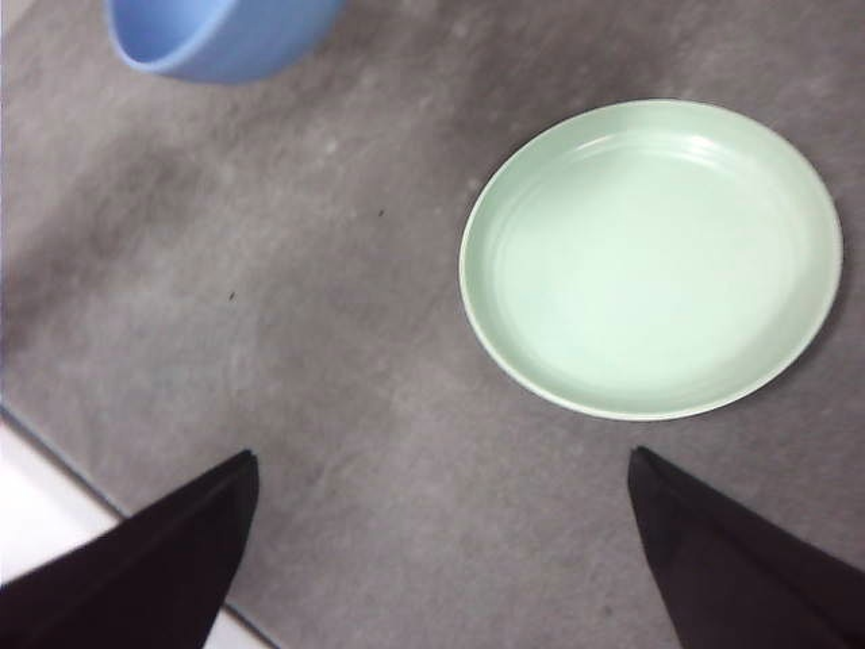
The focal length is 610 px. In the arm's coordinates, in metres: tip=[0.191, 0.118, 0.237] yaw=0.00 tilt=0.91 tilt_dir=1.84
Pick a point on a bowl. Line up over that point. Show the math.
Bowl: pixel (223, 33)
Spot straight below the gripper: (578, 582)
Gap right in the image ≈ -0.104 m
Gap up in the image ≈ 0.193 m
Image right, in the arm's axes = (cos(yaw), sin(yaw)) = (cos(0.00), sin(0.00)) = (1.000, 0.000)
Image up, in the arm's axes = (-sin(yaw), cos(yaw)) = (0.000, 1.000)
Move = gap right * image right + gap up * image up = -0.104 * (1.000, 0.000) + 0.193 * (0.000, 1.000) = (-0.104, 0.193) m
New position = tip + move = (0.191, 0.118) + (-0.104, 0.193) = (0.087, 0.311) m
Distance to move = sqrt((-0.104)^2 + 0.193^2) = 0.219 m
Lined up before moving (within 0.02 m)? 0.219 >= 0.02, so no
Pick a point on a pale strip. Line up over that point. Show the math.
Pale strip: pixel (34, 507)
Spot straight below the gripper: (578, 582)
Gap right in the image ≈ -0.353 m
Gap up in the image ≈ 0.050 m
Image right, in the arm's axes = (cos(yaw), sin(yaw)) = (cos(0.00), sin(0.00)) = (1.000, 0.000)
Image up, in the arm's axes = (-sin(yaw), cos(yaw)) = (0.000, 1.000)
Move = gap right * image right + gap up * image up = -0.353 * (1.000, 0.000) + 0.050 * (0.000, 1.000) = (-0.353, 0.050) m
New position = tip + move = (0.191, 0.118) + (-0.353, 0.050) = (-0.162, 0.168) m
Distance to move = sqrt((-0.353)^2 + 0.050^2) = 0.357 m
Lined up before moving (within 0.02 m)? 0.357 >= 0.02, so no
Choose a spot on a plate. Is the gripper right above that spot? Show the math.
Plate: pixel (649, 258)
Spot straight below the gripper: (578, 582)
Gap right in the image ≈ 0.058 m
Gap up in the image ≈ 0.172 m
Image right, in the arm's axes = (cos(yaw), sin(yaw)) = (cos(0.00), sin(0.00)) = (1.000, 0.000)
Image up, in the arm's axes = (-sin(yaw), cos(yaw)) = (0.000, 1.000)
Move = gap right * image right + gap up * image up = 0.058 * (1.000, 0.000) + 0.172 * (0.000, 1.000) = (0.058, 0.172) m
New position = tip + move = (0.191, 0.118) + (0.058, 0.172) = (0.249, 0.290) m
Distance to move = sqrt(0.058^2 + 0.172^2) = 0.182 m
Lined up (within 0.02 m)? 0.182 >= 0.02, so no
